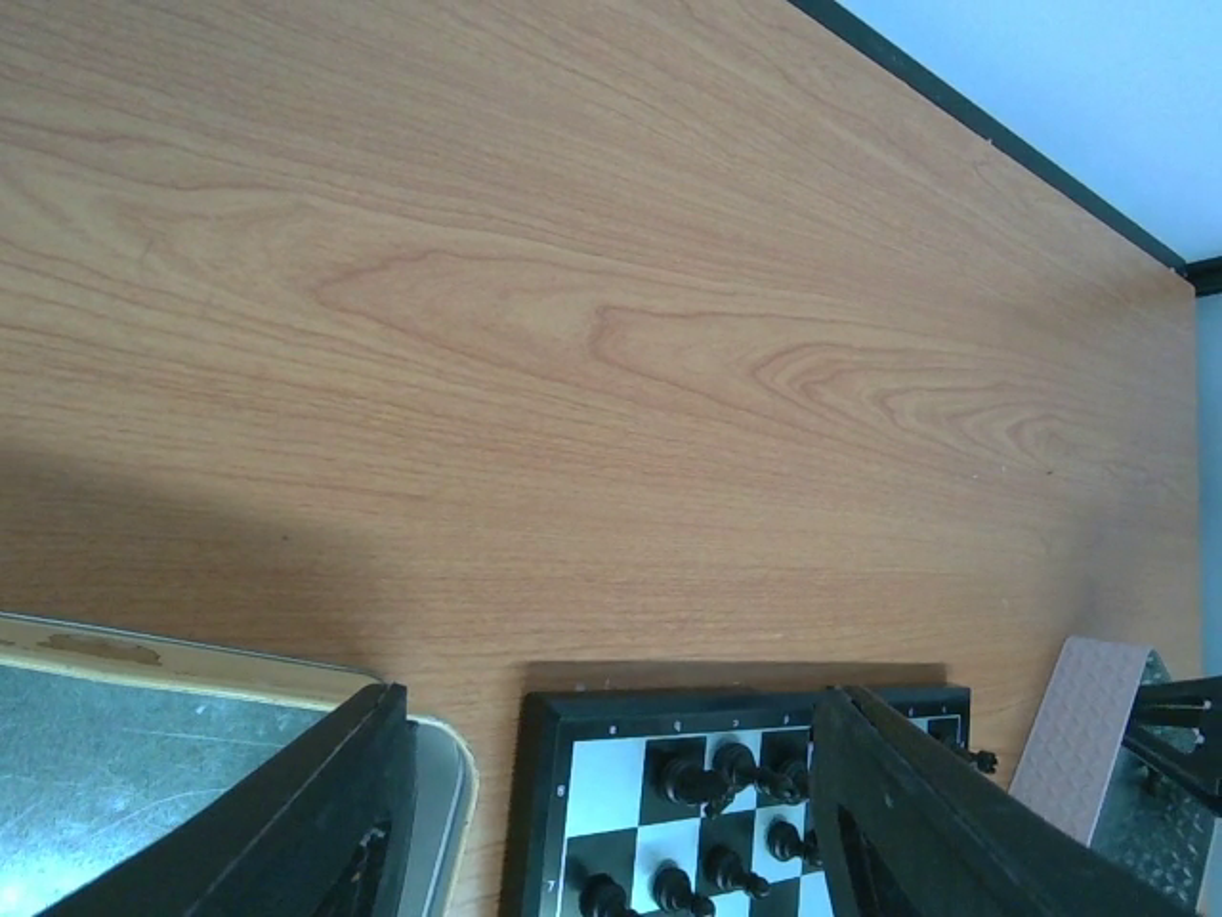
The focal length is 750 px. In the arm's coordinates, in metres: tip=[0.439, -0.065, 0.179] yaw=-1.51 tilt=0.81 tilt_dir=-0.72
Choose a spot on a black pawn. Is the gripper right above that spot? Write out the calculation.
Black pawn: pixel (673, 887)
Where the gripper would land: (294, 622)
Error right in the picture ≈ 0.134 m
Error up in the picture ≈ -0.104 m
Picture right, in the arm's axes = (cos(yaw), sin(yaw)) = (cos(-1.51), sin(-1.51)) = (0.061, -0.998)
Picture up, in the arm's axes = (-sin(yaw), cos(yaw)) = (0.998, 0.061)
Move = error right · picture right + error up · picture up = 0.134 · (0.061, -0.998) + (-0.104) · (0.998, 0.061) = (-0.096, -0.140) m
Goal = tip + move = (0.439, -0.065) + (-0.096, -0.140) = (0.343, -0.205) m
Distance to move = √((-0.096)² + (-0.140)²) = 0.170 m
Lined up (within 0.02 m)? 0.170 ≥ 0.02, so no
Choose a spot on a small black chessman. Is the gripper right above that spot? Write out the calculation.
Small black chessman: pixel (659, 803)
Where the gripper would land: (294, 622)
Error right in the picture ≈ 0.132 m
Error up in the picture ≈ -0.075 m
Picture right, in the arm's axes = (cos(yaw), sin(yaw)) = (cos(-1.51), sin(-1.51)) = (0.061, -0.998)
Picture up, in the arm's axes = (-sin(yaw), cos(yaw)) = (0.998, 0.061)
Move = error right · picture right + error up · picture up = 0.132 · (0.061, -0.998) + (-0.075) · (0.998, 0.061) = (-0.067, -0.136) m
Goal = tip + move = (0.439, -0.065) + (-0.067, -0.136) = (0.372, -0.201) m
Distance to move = √((-0.067)² + (-0.136)²) = 0.152 m
Lined up (within 0.02 m)? 0.152 ≥ 0.02, so no
